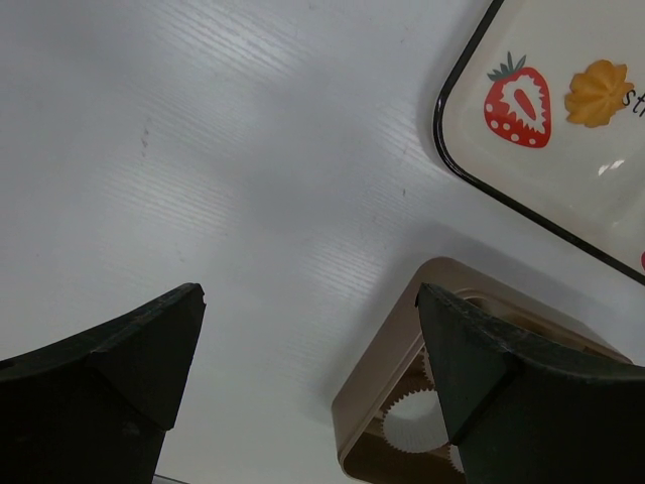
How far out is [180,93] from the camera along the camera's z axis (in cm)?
24.9

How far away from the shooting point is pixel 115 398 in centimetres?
8.6

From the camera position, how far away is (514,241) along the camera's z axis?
0.310m

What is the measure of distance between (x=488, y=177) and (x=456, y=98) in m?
0.062

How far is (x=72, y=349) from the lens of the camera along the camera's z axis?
0.274 ft

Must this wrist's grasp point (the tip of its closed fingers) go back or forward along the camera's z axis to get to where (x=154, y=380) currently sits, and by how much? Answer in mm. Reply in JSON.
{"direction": "back", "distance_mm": 44}

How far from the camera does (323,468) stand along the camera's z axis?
0.385 m

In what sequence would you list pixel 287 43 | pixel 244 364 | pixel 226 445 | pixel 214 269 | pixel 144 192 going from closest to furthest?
1. pixel 287 43
2. pixel 144 192
3. pixel 214 269
4. pixel 244 364
5. pixel 226 445

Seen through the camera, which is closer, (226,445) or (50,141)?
(50,141)

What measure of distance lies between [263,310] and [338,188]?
113 millimetres

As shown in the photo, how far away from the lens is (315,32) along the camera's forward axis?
0.243 meters

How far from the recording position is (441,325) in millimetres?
122

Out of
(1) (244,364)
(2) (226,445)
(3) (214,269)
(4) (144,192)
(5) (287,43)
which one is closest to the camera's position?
(5) (287,43)

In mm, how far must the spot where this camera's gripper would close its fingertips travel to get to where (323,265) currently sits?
154

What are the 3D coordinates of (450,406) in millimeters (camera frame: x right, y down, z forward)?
(37, 46, 115)

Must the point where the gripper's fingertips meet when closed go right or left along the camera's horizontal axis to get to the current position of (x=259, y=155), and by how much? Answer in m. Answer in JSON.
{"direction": "left", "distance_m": 0.039}

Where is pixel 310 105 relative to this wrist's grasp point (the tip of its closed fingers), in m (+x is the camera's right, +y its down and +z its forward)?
(-0.004, -0.110, 0.110)

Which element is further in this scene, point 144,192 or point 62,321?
point 62,321

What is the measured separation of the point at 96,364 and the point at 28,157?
24.3 cm

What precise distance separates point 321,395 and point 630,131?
31.8cm

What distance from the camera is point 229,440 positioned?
36.1 centimetres

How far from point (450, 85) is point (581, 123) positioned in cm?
10.7

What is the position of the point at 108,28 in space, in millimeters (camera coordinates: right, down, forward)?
(-129, -130, 232)

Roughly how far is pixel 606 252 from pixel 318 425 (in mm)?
287

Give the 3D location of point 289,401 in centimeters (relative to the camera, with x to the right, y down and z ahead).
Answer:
(-3.2, 13.7, 35.0)

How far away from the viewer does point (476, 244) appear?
1.011 ft

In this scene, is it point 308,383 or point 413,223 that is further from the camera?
point 308,383
